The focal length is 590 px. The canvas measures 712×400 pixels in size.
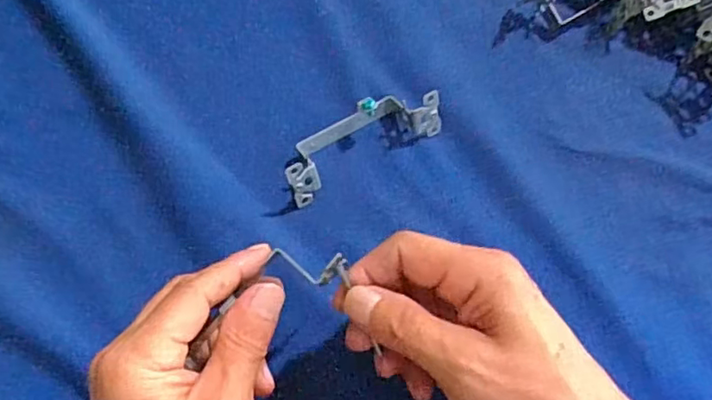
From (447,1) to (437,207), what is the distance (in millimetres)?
163

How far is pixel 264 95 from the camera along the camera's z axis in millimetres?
385

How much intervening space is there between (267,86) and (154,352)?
0.662 feet

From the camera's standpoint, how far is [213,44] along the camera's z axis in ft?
1.307

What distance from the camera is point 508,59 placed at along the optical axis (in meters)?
0.408

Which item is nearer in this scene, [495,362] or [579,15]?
[495,362]

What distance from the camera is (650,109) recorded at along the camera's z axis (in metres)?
0.393

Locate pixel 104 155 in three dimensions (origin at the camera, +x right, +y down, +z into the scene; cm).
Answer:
(-15.7, -2.8, 36.6)

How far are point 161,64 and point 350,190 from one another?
15.3 cm

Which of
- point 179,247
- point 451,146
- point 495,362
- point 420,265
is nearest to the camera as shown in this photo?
point 495,362

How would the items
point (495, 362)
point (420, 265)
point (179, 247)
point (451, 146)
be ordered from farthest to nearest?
point (451, 146)
point (179, 247)
point (420, 265)
point (495, 362)

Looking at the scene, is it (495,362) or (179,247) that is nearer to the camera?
(495,362)

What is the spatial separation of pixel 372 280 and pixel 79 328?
0.550 feet

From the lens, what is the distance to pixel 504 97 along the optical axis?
395 millimetres

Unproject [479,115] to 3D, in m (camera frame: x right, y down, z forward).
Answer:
(0.081, -0.056, 0.389)

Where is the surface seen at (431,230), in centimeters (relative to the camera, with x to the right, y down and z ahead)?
(4.5, 1.8, 35.5)

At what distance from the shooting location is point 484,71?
0.404 meters

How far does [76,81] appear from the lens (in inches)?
15.20

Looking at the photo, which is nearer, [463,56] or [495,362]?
[495,362]

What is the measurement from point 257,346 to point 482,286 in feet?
0.336

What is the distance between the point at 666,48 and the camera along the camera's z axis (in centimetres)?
40.5

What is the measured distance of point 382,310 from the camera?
26.4 cm

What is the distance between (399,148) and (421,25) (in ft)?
0.331
